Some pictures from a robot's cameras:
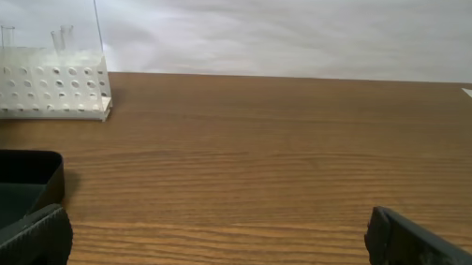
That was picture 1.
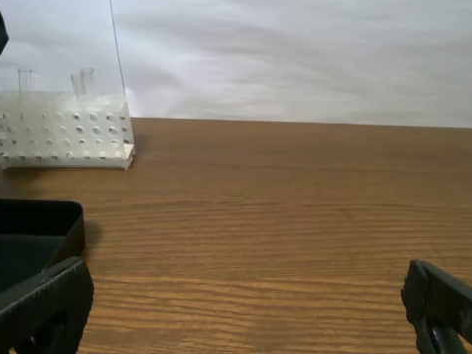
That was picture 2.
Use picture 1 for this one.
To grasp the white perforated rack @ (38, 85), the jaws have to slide left.
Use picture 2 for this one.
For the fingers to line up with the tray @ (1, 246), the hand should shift 10 inches to the left.
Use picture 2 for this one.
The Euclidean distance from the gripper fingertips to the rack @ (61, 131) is 17 inches.
